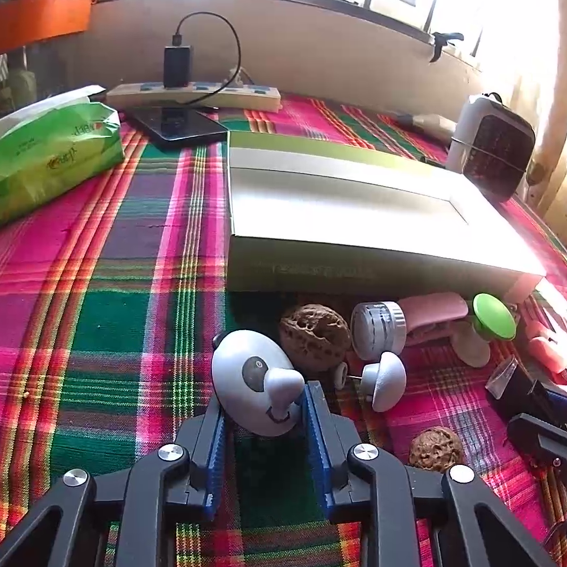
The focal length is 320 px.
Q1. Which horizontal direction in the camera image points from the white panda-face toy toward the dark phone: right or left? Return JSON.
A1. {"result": "left"}

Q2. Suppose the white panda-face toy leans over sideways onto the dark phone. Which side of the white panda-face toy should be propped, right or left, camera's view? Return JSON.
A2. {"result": "left"}

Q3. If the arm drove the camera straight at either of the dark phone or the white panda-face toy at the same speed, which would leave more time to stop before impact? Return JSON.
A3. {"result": "the dark phone"}

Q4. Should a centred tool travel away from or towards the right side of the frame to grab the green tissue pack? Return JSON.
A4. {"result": "away from"}

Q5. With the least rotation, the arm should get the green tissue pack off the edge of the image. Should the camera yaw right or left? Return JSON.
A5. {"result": "right"}

